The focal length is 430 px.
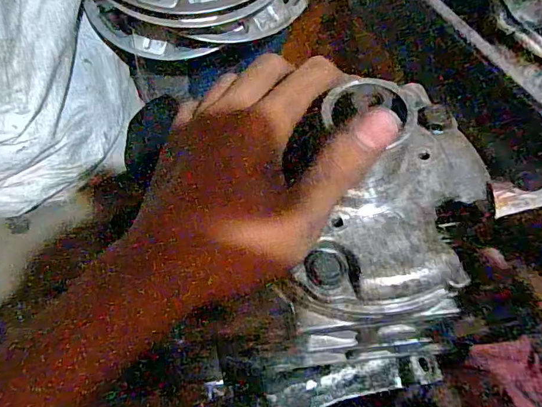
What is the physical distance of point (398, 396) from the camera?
390mm

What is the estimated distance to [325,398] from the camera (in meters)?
0.386

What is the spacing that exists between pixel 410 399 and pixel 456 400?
3.2 centimetres

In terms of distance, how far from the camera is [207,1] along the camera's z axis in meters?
0.596

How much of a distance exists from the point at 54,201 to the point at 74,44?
0.289 meters

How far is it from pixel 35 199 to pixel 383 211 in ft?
2.075

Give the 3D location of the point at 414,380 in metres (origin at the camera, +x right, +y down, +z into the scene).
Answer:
(0.113, 0.141, 0.395)

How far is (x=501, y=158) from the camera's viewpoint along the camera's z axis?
54.0 centimetres

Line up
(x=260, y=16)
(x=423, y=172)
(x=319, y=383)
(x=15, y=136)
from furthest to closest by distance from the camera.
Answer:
1. (x=260, y=16)
2. (x=15, y=136)
3. (x=319, y=383)
4. (x=423, y=172)

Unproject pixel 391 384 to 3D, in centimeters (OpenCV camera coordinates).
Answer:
(9.6, 14.7, 39.7)

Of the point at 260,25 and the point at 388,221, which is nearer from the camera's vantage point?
the point at 388,221

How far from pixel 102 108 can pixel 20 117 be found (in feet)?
0.564

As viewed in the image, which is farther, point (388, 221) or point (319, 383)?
point (319, 383)

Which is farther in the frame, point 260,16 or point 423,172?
point 260,16

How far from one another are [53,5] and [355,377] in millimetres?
619

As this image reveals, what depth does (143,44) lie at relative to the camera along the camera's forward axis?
2.235ft

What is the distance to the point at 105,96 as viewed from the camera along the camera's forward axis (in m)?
0.722

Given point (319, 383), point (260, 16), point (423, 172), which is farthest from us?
point (260, 16)

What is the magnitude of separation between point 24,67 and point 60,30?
79 mm

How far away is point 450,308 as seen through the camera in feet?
0.768

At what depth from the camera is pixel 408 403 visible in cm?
38.6

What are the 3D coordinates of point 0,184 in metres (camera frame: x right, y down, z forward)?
(-0.431, -0.031, 0.634)

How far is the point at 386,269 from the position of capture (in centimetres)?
20.6
